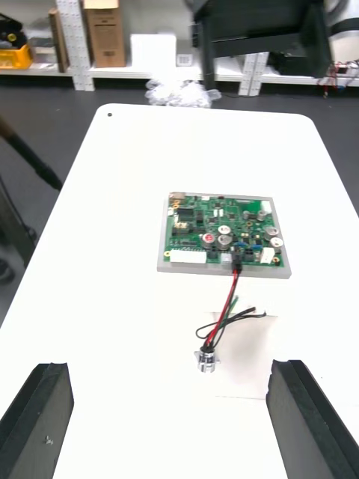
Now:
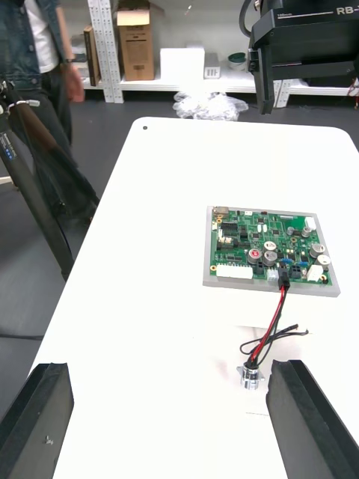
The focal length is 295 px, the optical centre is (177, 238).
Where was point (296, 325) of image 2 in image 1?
[253, 308]
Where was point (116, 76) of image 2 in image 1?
[85, 63]
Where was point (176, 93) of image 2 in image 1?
[148, 80]
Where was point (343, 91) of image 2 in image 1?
[313, 80]
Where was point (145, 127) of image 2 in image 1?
[109, 114]
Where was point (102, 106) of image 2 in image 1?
[71, 94]
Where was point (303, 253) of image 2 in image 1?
[257, 236]
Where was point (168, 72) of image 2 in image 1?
[140, 59]
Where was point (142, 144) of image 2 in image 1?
[106, 132]
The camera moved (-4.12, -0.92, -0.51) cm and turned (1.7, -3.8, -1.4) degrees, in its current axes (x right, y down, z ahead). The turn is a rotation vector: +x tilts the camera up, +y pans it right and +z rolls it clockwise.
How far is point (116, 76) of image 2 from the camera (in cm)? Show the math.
Match in image 1: (85, 63)
Lens distortion: small
Without the rotation = (85, 63) rotated by (-1.7, 3.8, 1.4) degrees = (111, 76)
Parallax in x = 111 - 116 = -5 px, too small to triangulate
Depth ≈ 255.2 cm
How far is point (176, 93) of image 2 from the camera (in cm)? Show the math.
Match in image 1: (148, 80)
Lens distortion: small
Without the rotation = (148, 80) rotated by (-1.7, 3.8, 1.4) degrees = (172, 91)
Parallax in x = 172 - 176 = -4 px, too small to triangulate
Depth ≈ 277.6 cm
